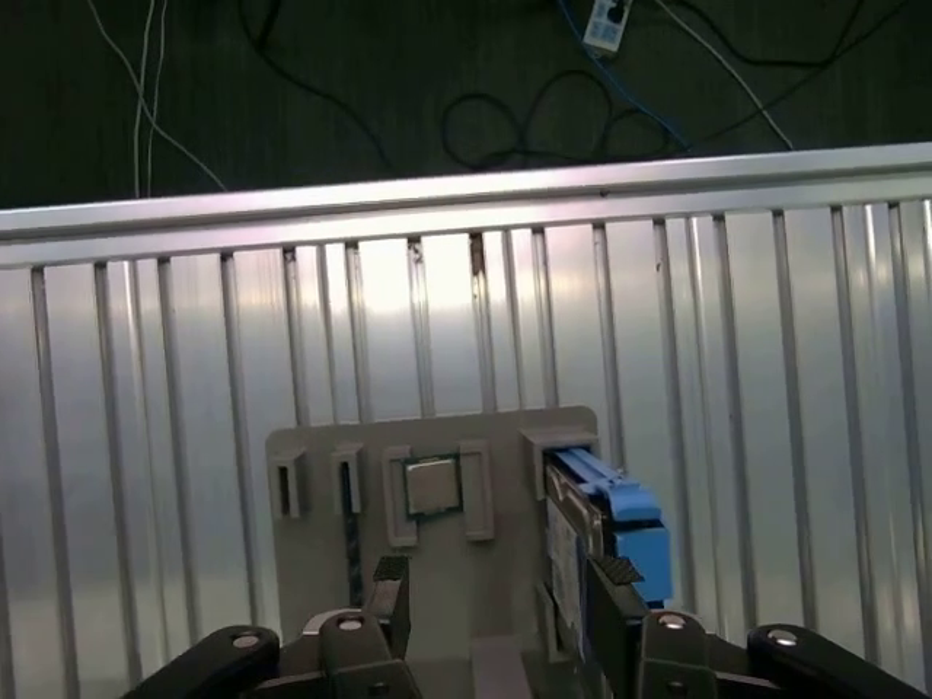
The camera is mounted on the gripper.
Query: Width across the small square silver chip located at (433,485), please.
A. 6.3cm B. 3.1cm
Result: B. 3.1cm
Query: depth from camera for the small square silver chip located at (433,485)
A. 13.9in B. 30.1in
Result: A. 13.9in
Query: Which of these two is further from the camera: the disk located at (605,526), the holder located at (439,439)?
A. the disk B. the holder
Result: B. the holder
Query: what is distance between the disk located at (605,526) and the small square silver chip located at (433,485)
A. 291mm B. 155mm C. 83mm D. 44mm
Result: B. 155mm
